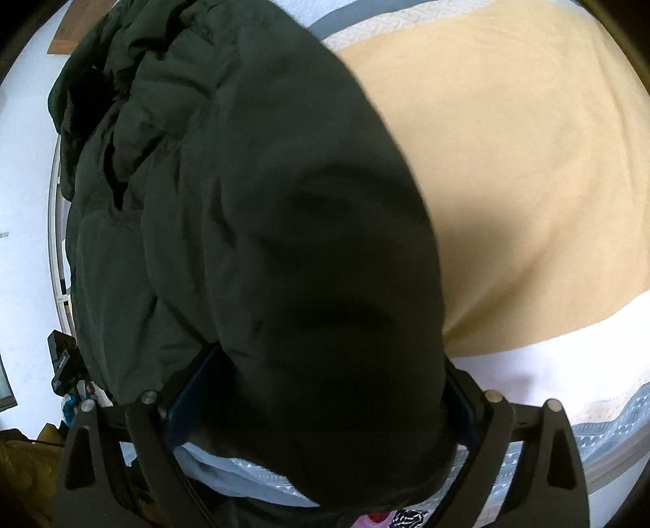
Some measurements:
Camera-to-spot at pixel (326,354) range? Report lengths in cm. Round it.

Looks like 7 cm.

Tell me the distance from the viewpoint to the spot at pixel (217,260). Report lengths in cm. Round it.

Maybe 9 cm.

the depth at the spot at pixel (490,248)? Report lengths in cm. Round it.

Estimated at 7 cm.

